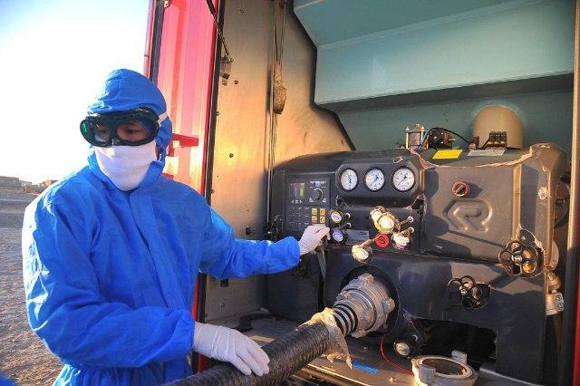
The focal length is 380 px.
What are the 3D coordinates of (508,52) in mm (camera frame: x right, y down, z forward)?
(929, -598, 1618)

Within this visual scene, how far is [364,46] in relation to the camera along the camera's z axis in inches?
81.4

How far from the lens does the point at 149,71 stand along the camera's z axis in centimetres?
184

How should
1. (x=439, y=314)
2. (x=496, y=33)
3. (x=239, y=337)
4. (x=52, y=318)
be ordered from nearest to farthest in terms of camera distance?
(x=52, y=318)
(x=239, y=337)
(x=439, y=314)
(x=496, y=33)

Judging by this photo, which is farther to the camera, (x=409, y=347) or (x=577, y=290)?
(x=409, y=347)

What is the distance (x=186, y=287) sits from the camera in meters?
1.17

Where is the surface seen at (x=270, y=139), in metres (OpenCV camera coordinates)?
(-0.10, -0.29, 2.03)

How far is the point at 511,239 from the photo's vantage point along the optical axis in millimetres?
1205

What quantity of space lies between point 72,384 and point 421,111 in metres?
1.93

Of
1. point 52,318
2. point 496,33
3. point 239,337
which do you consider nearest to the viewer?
point 52,318

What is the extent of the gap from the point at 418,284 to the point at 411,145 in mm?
590

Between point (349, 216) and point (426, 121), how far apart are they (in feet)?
2.88

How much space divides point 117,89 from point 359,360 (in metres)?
1.21

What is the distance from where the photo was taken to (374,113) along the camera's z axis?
7.36 ft

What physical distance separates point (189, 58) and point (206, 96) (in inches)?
9.9

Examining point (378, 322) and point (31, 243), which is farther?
point (378, 322)

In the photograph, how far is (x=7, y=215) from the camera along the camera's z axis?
327 inches

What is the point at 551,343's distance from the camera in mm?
1196

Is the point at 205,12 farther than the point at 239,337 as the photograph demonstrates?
Yes

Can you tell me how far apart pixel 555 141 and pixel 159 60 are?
1914mm

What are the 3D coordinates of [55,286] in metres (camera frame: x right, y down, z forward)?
(-0.52, 0.21, 0.84)

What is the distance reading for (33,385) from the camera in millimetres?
2910

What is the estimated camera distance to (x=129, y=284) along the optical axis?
997 mm
